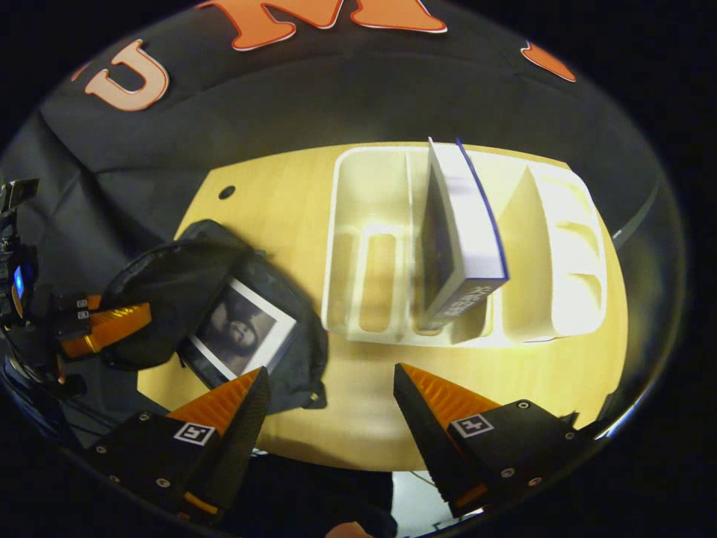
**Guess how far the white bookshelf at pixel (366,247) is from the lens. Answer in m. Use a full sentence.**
The distance between the lens and the white bookshelf at pixel (366,247) is 0.409 m.

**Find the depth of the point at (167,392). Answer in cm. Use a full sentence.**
The estimated depth of the point at (167,392) from the camera is 34.4 cm.

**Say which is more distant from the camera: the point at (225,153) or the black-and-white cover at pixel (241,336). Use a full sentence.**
Between the black-and-white cover at pixel (241,336) and the point at (225,153), the one that lies farther from the camera is the point at (225,153).

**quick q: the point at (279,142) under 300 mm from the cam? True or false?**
False

